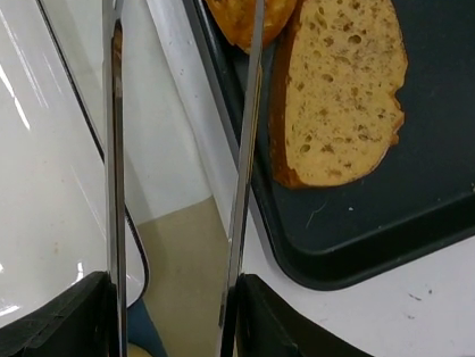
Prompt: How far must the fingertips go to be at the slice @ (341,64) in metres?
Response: 0.156

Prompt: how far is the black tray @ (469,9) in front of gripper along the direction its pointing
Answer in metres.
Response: 0.180

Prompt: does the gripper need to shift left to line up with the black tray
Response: no

